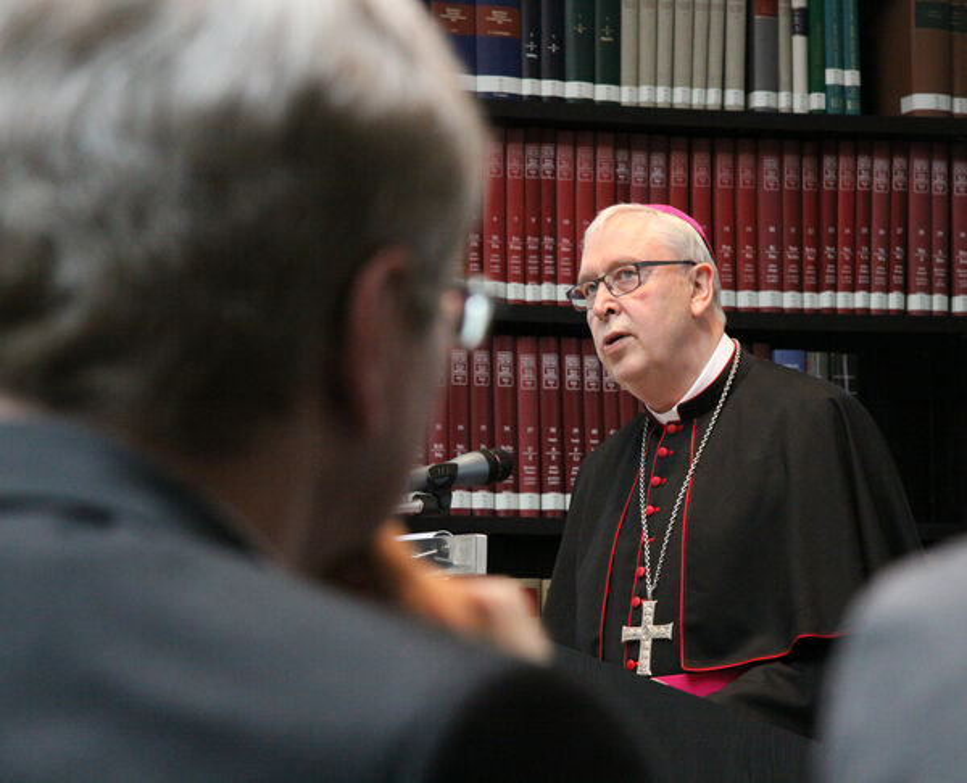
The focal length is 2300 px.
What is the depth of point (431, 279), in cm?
161.6
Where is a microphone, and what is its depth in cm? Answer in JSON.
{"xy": [463, 471], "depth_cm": 267.9}
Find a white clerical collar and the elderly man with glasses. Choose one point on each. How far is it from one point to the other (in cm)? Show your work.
White clerical collar: at (701, 379), depth: about 333.0 cm
Elderly man with glasses: at (714, 490), depth: about 322.9 cm
Difference across the image: about 15.7 cm
Depth difference = 333.0 - 322.9 = 10.1 cm
Straight-line distance = sqrt(difference across the image^2 + depth difference^2) = sqrt(15.7^2 + 10.1^2) = 18.7 cm
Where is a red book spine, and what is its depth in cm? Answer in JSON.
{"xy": [527, 427], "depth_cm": 357.5}
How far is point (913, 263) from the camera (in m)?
3.605
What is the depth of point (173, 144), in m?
1.553
